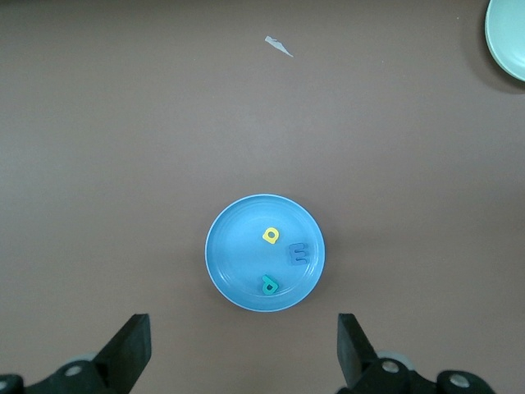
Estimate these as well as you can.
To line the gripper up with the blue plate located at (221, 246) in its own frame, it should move 6.3 cm left and 4.9 cm down.
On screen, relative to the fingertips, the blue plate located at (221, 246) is higher.
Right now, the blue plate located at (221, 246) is 38.1 cm from the gripper tips.
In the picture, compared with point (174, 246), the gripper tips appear lower.
